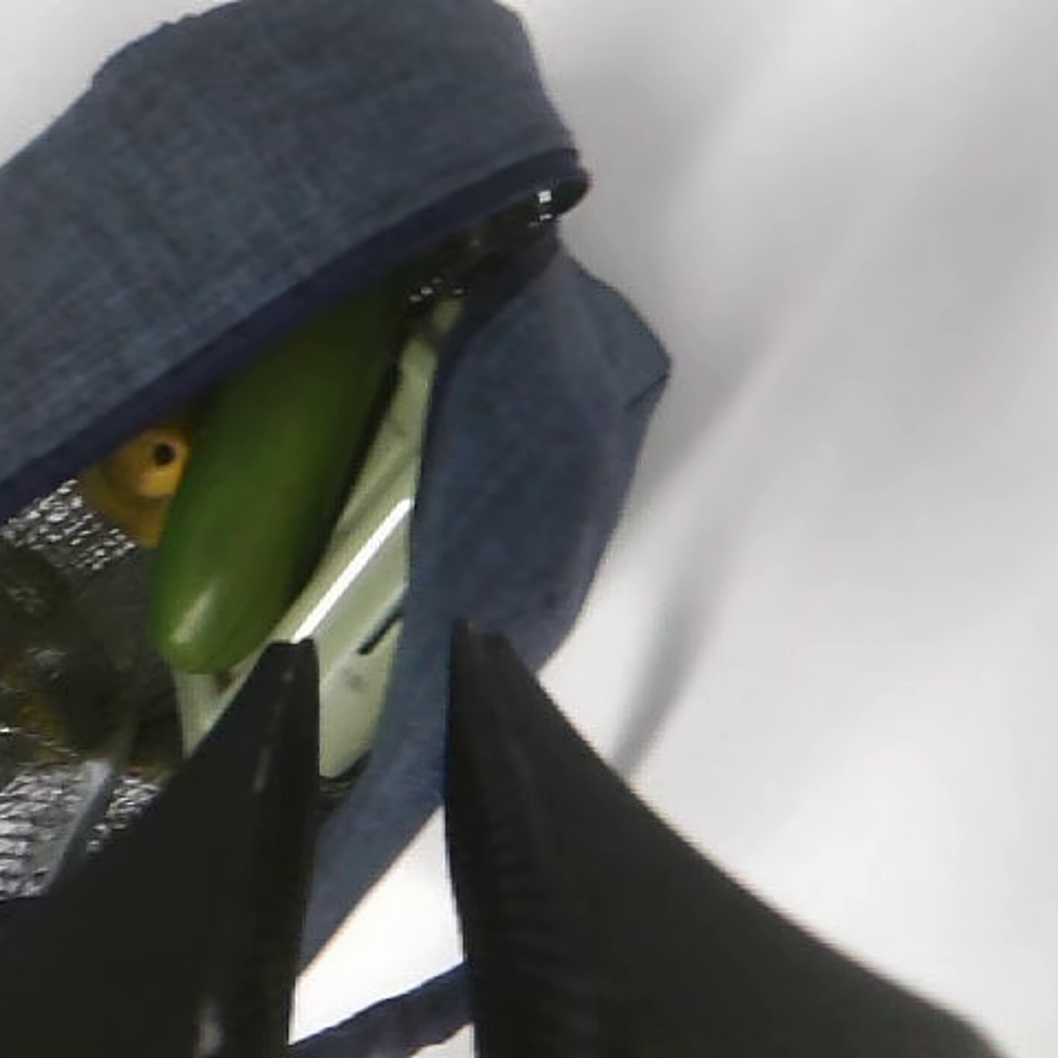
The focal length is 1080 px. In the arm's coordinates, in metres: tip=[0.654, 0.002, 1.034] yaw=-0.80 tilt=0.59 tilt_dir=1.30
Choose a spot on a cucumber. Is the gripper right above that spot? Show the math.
Cucumber: pixel (265, 497)
Where the gripper would land: (606, 616)
Offset right in the picture ≈ -0.066 m
Offset up in the picture ≈ 0.034 m
Picture right, in the arm's axes = (cos(yaw), sin(yaw)) = (cos(-0.80), sin(-0.80)) = (0.697, -0.717)
Picture up, in the arm's axes = (-sin(yaw), cos(yaw)) = (0.717, 0.697)
Move = offset right × picture right + offset up × picture up = -0.066 × (0.697, -0.717) + 0.034 × (0.717, 0.697) = (-0.022, 0.071) m
Goal = tip + move = (0.654, 0.002) + (-0.022, 0.071) = (0.632, 0.073) m
Length of the move = √((-0.022)² + 0.071²) = 0.074 m
Lined up (within 0.02 m)? 0.074 ≥ 0.02, so no
